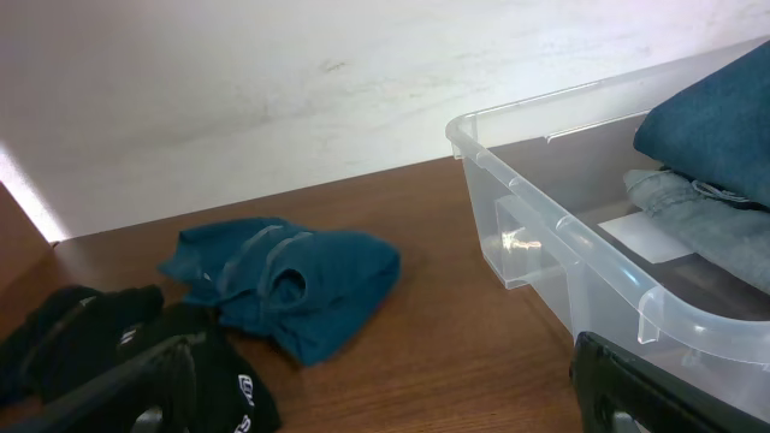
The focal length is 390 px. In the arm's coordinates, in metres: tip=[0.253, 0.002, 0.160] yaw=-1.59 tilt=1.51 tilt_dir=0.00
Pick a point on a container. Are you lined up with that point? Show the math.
Container: at (544, 149)
Spot straight below the gripper: below the picture
Error right in the picture ~ 0.136 m
Error up in the picture ~ 0.288 m
Picture right, in the arm's axes = (cos(yaw), sin(yaw)) = (cos(-1.59), sin(-1.59)) = (-0.019, -1.000)
Picture up, in the arm's axes = (-sin(yaw), cos(yaw)) = (1.000, -0.019)
Move = error right * picture right + error up * picture up = 0.136 * (-0.019, -1.000) + 0.288 * (1.000, -0.019) = (0.285, -0.141) m
Target = tip + move = (0.253, 0.002) + (0.285, -0.141) = (0.538, -0.139) m
Length of the move = sqrt(0.285**2 + (-0.141)**2) = 0.318 m
Lined up (within 0.02 m)? 0.318 >= 0.02, so no
